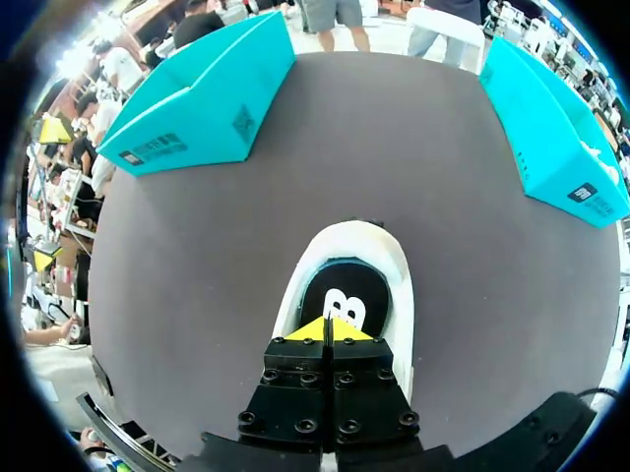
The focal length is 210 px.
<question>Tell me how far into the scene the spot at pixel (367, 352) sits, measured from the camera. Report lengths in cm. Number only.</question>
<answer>7.5</answer>
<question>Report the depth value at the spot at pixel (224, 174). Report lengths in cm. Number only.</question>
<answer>25.9</answer>
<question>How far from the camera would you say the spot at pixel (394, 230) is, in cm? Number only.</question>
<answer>21.2</answer>
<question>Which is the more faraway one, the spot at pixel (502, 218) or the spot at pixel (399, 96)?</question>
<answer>spot at pixel (399, 96)</answer>
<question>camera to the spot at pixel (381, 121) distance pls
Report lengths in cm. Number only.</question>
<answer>24.7</answer>
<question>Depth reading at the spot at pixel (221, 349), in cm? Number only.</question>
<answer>20.5</answer>
